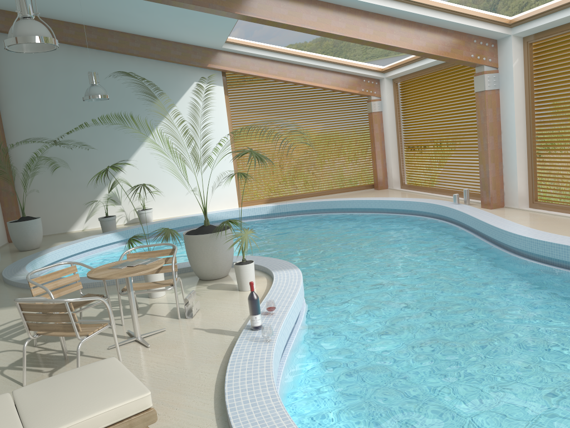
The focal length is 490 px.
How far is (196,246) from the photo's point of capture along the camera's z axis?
635cm

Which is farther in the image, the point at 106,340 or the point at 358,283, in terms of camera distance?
the point at 358,283

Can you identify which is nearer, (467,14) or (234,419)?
(234,419)

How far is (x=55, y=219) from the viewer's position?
12.4m

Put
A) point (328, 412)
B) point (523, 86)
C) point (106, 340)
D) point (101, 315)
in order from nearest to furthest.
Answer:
point (328, 412)
point (106, 340)
point (101, 315)
point (523, 86)

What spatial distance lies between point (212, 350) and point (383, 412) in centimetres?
154

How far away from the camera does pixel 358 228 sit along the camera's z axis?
10259mm

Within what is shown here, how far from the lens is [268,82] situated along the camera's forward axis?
541 inches

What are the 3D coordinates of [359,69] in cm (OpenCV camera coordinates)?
(198, -386, 1318)

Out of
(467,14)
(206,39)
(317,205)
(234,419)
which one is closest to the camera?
(234,419)

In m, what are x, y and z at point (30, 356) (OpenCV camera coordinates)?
(-2.37, 1.33, 4.61)

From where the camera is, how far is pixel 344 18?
8171 millimetres

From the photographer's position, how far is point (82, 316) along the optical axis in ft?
17.4

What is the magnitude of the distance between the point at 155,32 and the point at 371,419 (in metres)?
10.6

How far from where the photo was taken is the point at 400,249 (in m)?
8.10

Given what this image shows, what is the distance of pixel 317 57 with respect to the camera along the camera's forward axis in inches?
502

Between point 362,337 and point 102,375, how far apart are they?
8.59ft

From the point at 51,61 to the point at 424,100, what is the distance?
923 centimetres

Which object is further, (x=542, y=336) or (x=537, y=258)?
(x=537, y=258)

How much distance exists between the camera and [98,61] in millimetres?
12213

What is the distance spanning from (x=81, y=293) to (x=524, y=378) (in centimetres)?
423

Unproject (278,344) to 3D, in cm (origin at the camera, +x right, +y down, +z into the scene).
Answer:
(-5, 111, 421)

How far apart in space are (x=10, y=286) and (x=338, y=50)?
15.2 m
